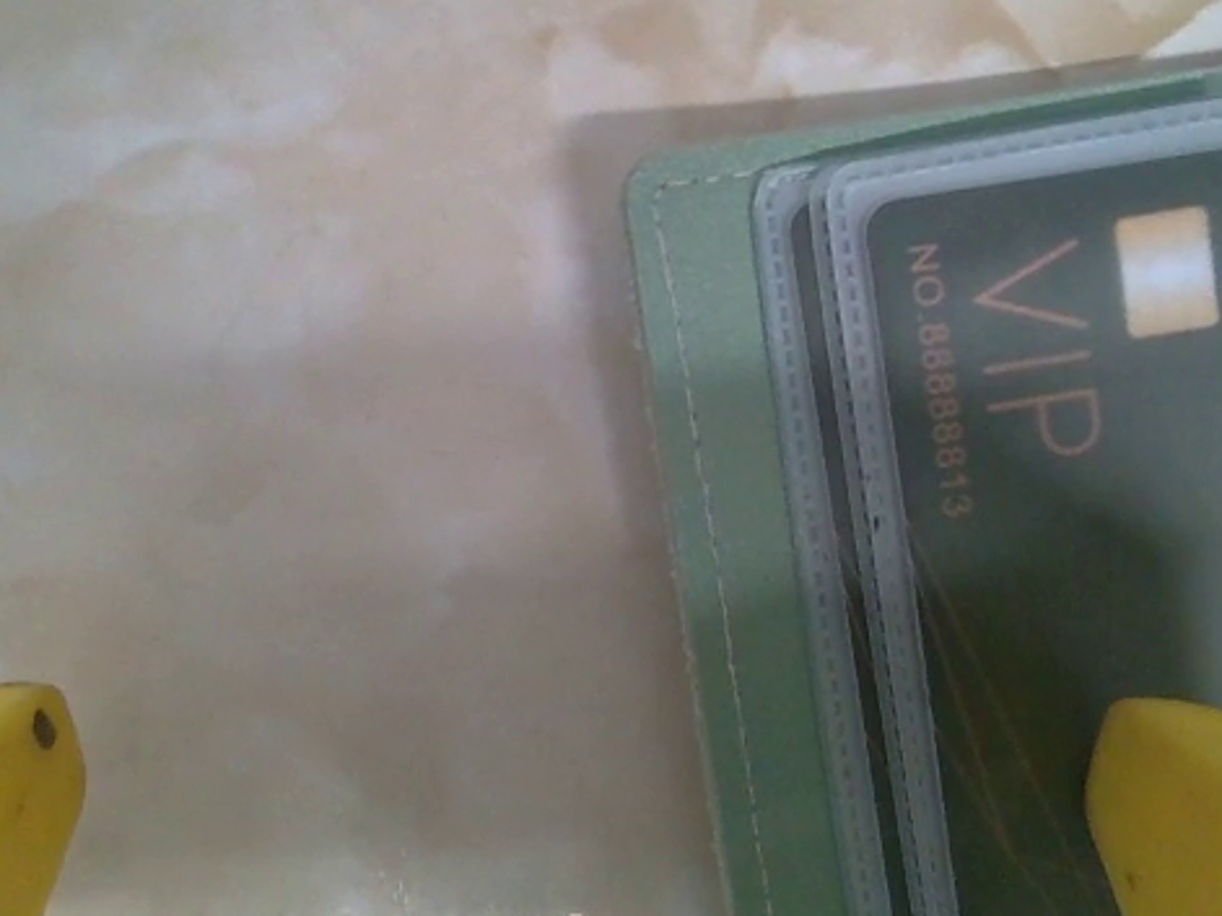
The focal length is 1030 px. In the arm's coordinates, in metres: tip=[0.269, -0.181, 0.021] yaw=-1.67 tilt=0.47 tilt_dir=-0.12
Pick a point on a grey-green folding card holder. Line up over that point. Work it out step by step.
Grey-green folding card holder: pixel (805, 893)
Going straight down, the gripper lands at: (584, 708)
Error right in the picture ≈ 0.022 m
Error up in the picture ≈ -0.015 m
Picture right, in the arm's axes = (cos(yaw), sin(yaw)) = (cos(-1.67), sin(-1.67)) = (-0.099, -0.995)
Picture up, in the arm's axes = (-sin(yaw), cos(yaw)) = (0.995, -0.099)
Move = error right × picture right + error up × picture up = 0.022 × (-0.099, -0.995) + (-0.015) × (0.995, -0.099) = (-0.017, -0.020) m
Target = tip + move = (0.269, -0.181) + (-0.017, -0.020) = (0.252, -0.201) m
Distance to move = √((-0.017)² + (-0.020)²) = 0.026 m
Lined up before the move (within 0.02 m)? 0.026 ≥ 0.02, so no
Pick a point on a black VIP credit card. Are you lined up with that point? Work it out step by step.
Black VIP credit card: pixel (1150, 361)
Going straight down, the gripper lands at: (584, 708)
Error right in the picture ≈ 0.051 m
Error up in the picture ≈ 0.035 m
Picture right, in the arm's axes = (cos(yaw), sin(yaw)) = (cos(-1.67), sin(-1.67)) = (-0.099, -0.995)
Picture up, in the arm's axes = (-sin(yaw), cos(yaw)) = (0.995, -0.099)
Move = error right × picture right + error up × picture up = 0.051 × (-0.099, -0.995) + 0.035 × (0.995, -0.099) = (0.030, -0.054) m
Target = tip + move = (0.269, -0.181) + (0.030, -0.054) = (0.299, -0.235) m
Distance to move = √(0.030² + (-0.054)²) = 0.062 m
Lined up (within 0.02 m)? 0.062 ≥ 0.02, so no
